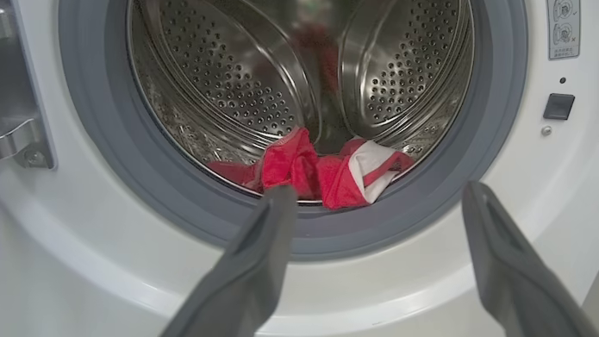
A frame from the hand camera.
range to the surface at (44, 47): 0.314 meters
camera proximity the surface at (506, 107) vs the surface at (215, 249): the surface at (506, 107)
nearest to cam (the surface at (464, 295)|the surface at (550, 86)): the surface at (550, 86)
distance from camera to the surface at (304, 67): 0.674 meters
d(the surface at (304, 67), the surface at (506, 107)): 0.408 meters
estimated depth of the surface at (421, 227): 0.378 meters
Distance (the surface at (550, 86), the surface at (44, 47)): 0.374 meters
